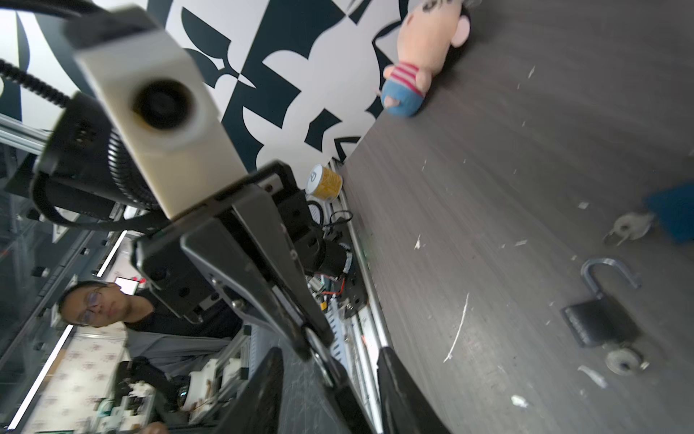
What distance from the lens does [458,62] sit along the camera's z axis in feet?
1.334

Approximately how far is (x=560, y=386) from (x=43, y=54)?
0.862m

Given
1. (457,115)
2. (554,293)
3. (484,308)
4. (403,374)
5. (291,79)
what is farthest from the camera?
(291,79)

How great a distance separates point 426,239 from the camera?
1.161 ft

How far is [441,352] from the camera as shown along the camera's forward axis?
0.287m

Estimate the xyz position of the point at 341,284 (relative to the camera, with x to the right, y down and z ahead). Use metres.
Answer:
(0.018, 0.113, 0.457)

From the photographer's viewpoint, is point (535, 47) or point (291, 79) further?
point (291, 79)

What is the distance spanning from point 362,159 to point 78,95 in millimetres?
479

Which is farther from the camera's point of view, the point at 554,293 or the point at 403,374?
the point at 554,293

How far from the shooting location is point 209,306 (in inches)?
6.35

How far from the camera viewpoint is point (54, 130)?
13.8 cm

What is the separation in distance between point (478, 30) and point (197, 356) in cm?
141.6

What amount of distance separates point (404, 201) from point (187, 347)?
1.170 metres

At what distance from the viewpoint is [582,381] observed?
0.193 m

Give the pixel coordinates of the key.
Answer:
(324, 361)

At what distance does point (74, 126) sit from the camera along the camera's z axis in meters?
0.143

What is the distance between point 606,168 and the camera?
220 mm

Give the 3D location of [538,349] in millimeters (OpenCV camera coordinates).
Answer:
(187, 109, 219)
